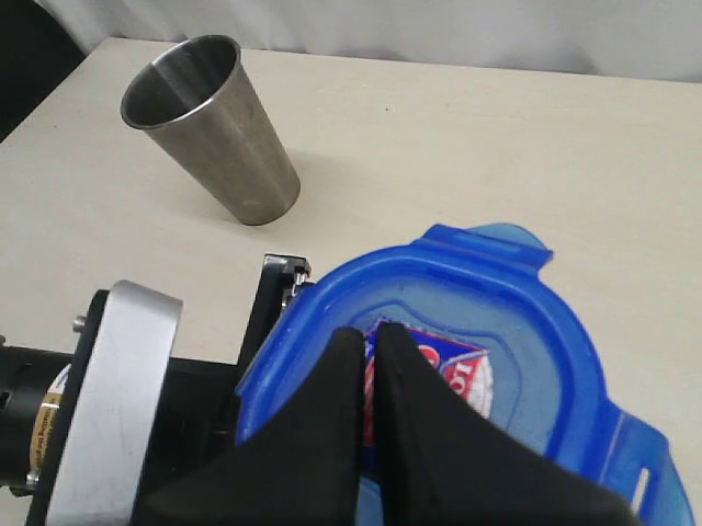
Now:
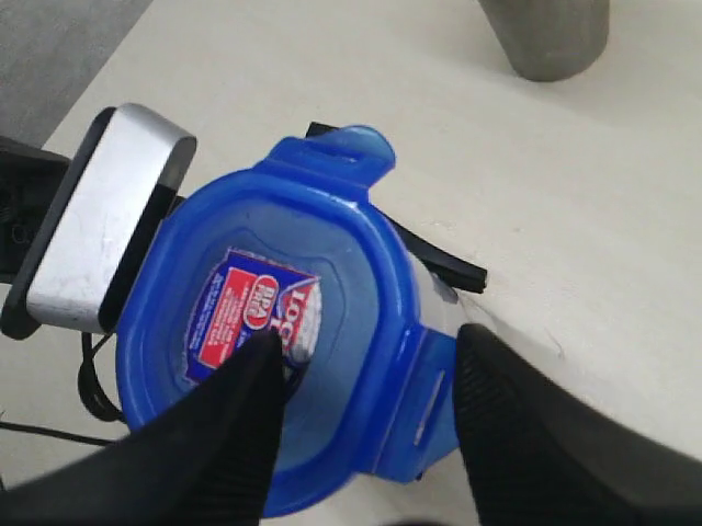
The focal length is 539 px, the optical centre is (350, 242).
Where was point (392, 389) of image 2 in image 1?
moved
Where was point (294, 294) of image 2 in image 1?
moved
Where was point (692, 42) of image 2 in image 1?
[353, 190]
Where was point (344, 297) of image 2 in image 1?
moved
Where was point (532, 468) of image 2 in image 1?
on the gripper
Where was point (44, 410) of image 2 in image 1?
out of view
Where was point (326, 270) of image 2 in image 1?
moved
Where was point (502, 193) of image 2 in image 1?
[224, 312]
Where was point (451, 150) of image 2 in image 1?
[189, 284]
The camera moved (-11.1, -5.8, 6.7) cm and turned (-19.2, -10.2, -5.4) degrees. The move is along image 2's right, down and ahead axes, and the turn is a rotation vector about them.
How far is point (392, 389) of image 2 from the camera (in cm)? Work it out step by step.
In image 1: it moved, so can't triangulate
Depth ≈ 11.3 cm
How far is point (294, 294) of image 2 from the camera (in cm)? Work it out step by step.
In image 1: it moved, so can't triangulate
Depth ≈ 12.8 cm
